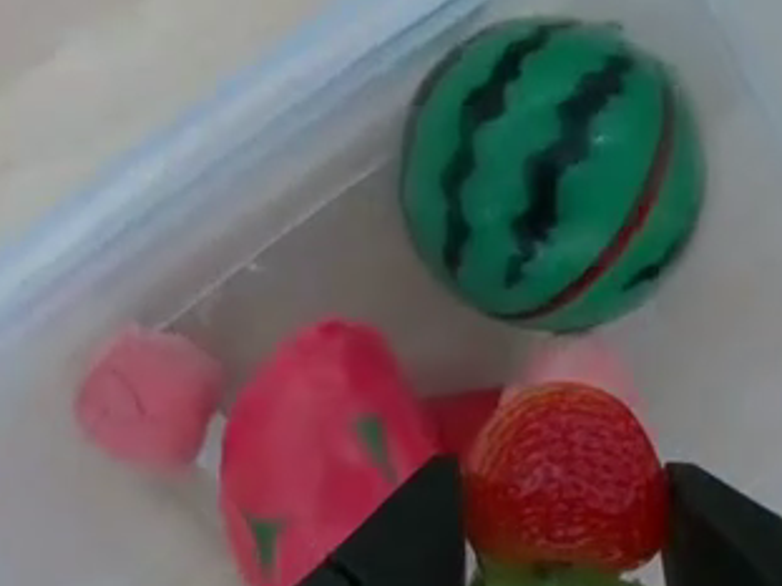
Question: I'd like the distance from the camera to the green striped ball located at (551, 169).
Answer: Around 13.9 centimeters

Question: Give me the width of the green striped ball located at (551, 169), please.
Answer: Around 5.6 centimeters

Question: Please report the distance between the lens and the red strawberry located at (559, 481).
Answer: Around 9.7 centimeters

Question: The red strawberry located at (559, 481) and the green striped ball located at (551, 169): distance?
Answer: Around 6.3 centimeters

